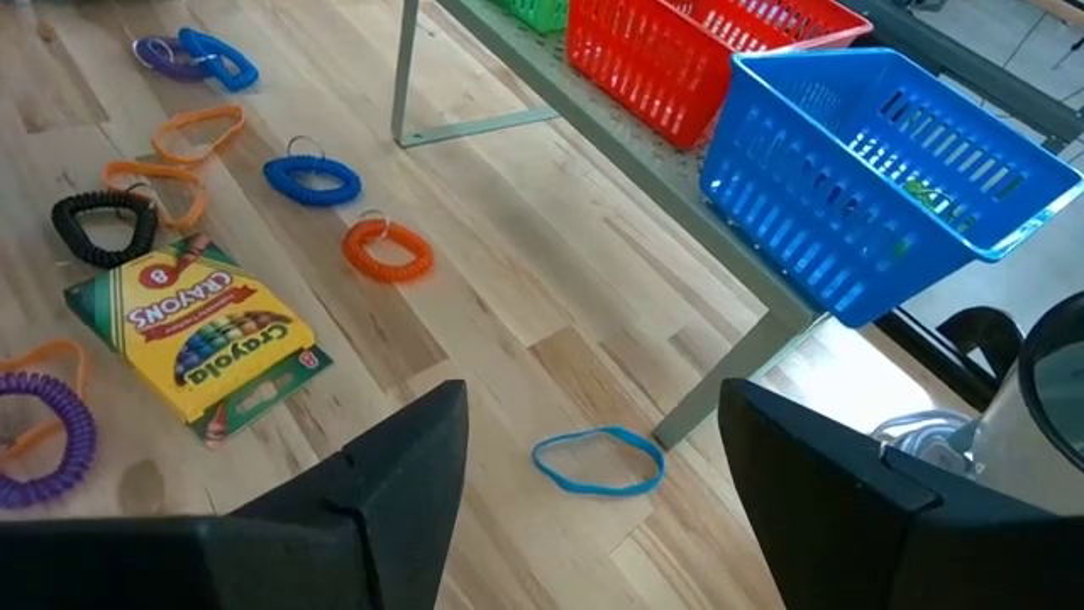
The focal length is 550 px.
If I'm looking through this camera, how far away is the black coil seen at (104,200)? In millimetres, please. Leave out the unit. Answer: 316
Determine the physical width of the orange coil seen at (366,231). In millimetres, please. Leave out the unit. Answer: 57
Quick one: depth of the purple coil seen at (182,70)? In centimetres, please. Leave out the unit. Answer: 40.9
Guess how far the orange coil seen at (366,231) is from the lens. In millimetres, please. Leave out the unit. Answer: 360
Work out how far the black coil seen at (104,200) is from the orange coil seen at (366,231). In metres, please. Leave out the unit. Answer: 0.148
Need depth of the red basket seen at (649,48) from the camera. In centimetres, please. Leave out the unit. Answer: 25.5
